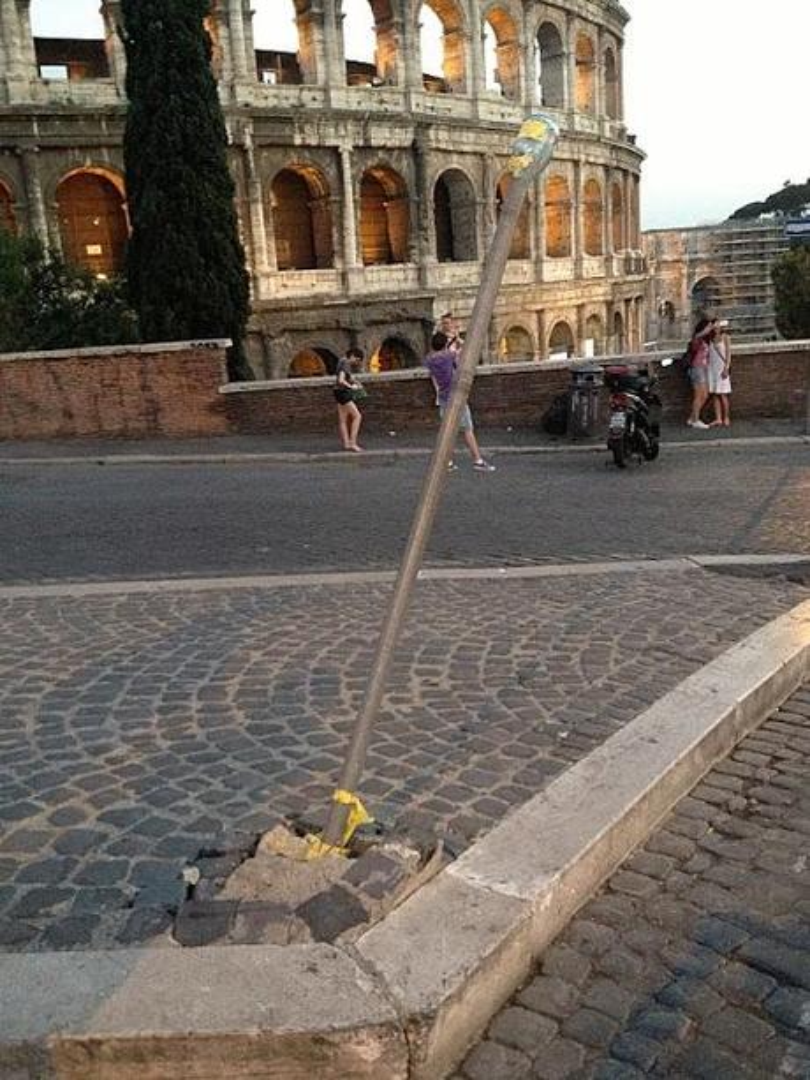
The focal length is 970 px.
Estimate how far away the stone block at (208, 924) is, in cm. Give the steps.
Opposite edges: (173, 923), (234, 923)
Physical size ≈ 16.2 cm
Apparent size = 234 − 173 = 61 px
Distance = focal length × physical size ÷ apparent size = 970 × 16.2 ÷ 61 = 257.6 cm
